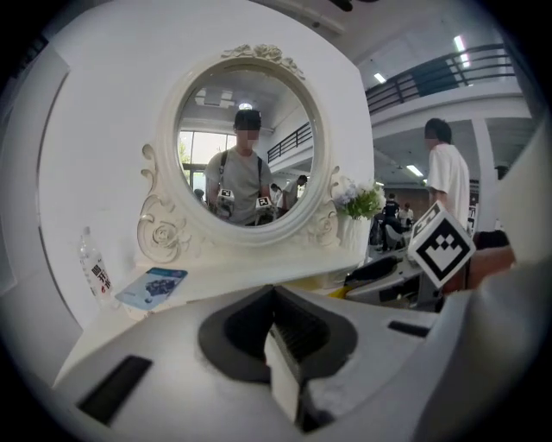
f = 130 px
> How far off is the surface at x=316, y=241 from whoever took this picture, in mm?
About 464 millimetres.
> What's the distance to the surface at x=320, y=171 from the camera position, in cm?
About 42.8 centimetres.
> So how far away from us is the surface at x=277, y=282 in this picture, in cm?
About 29.3 centimetres.
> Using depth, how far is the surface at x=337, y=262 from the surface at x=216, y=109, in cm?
About 60.8 centimetres.
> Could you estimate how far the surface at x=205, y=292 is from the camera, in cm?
About 23.3 centimetres.
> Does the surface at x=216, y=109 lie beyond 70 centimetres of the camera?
No.
